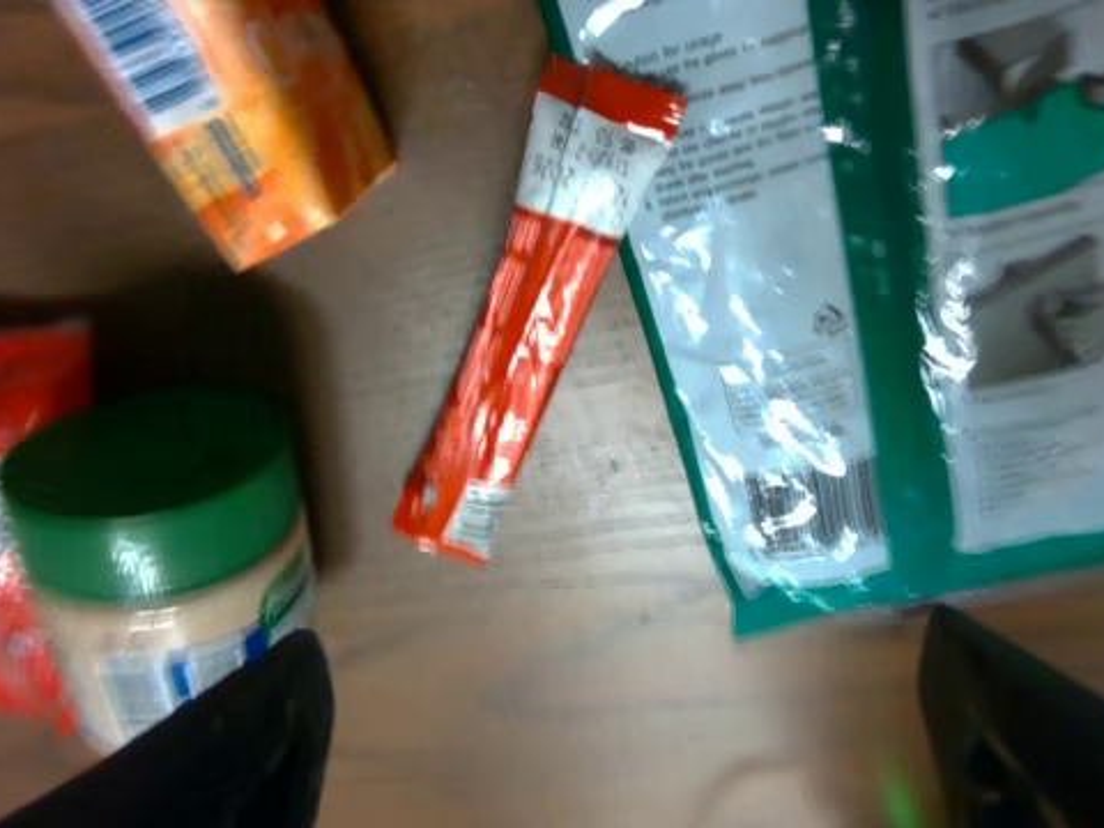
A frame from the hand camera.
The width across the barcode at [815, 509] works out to 3.6 centimeters.
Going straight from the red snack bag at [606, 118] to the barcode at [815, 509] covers 12.4 centimeters.
